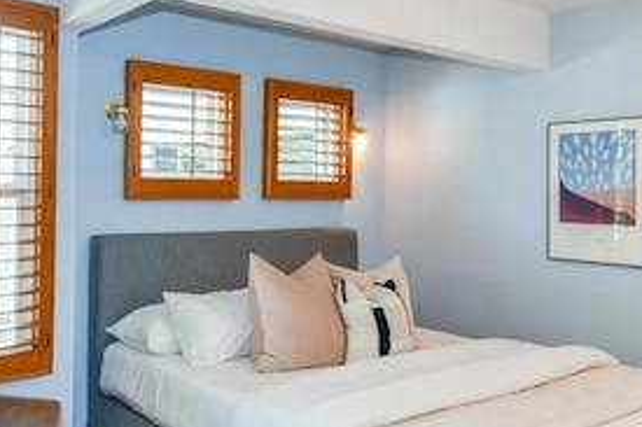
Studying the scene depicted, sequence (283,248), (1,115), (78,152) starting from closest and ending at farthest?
1. (1,115)
2. (78,152)
3. (283,248)

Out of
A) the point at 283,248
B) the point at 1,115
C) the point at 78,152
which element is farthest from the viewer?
the point at 283,248

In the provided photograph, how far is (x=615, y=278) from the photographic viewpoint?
4.12 m

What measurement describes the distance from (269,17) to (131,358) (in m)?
1.79

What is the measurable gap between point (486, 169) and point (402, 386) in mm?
2322

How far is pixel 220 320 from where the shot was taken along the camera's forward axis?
10.5ft

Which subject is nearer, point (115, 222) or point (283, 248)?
point (115, 222)

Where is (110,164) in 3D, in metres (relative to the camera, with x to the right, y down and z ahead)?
(-1.20, -0.28, 3.57)

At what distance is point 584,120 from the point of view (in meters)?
4.20

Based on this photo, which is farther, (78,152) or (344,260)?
(344,260)

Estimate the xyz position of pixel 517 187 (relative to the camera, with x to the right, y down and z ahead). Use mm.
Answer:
(1211, -178, 4496)

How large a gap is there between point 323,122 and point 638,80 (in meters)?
1.90

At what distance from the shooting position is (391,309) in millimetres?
3500

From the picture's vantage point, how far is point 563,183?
426cm

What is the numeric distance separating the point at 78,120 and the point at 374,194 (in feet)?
8.24

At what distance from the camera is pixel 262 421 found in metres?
2.50

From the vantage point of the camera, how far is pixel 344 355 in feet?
10.7

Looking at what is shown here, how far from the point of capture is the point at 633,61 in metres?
4.01

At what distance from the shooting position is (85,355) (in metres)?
3.48

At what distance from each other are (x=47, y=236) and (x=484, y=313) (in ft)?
9.72

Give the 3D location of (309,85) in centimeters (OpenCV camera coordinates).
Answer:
(-11, -90, 458)

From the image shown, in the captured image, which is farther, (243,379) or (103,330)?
(103,330)

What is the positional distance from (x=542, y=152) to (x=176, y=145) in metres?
2.28
